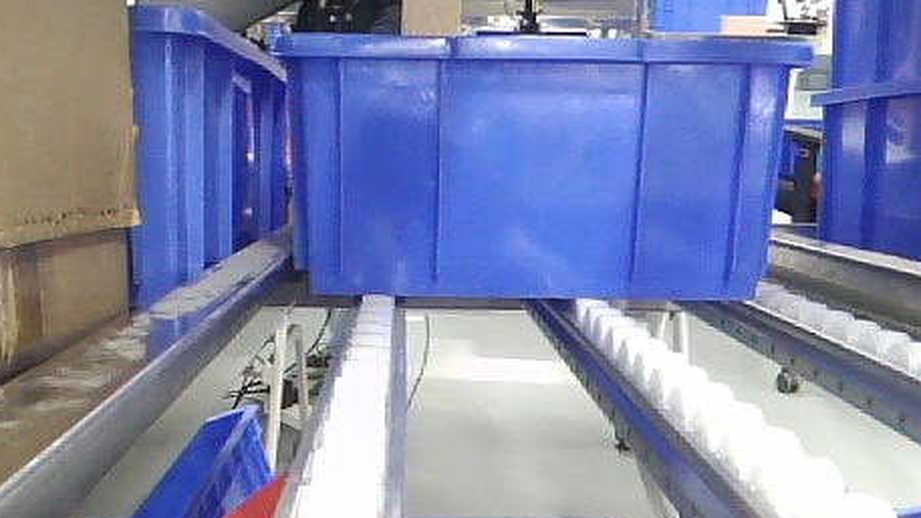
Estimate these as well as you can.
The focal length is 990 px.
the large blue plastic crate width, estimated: 6.9 inches
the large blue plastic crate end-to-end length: 13.0 inches
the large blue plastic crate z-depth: 26.3 inches
